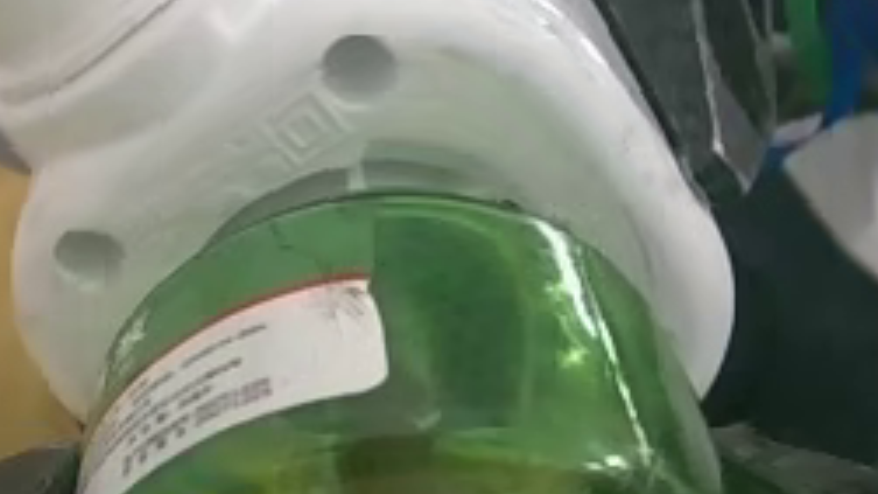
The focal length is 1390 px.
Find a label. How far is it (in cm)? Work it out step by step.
Pixel: (309, 345)
Endpoints: (83, 467), (376, 310)
Size in pixels = sqrt((376 - 83)^2 + (467 - 310)^2) = 332 px
Physical size: about 2.1 cm
Distance = focal length * physical size / size in pixels = 1390 * 2.1 / 332 = 8.8 cm
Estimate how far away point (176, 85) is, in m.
0.10
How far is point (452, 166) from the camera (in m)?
0.10
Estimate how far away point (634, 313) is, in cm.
9.0
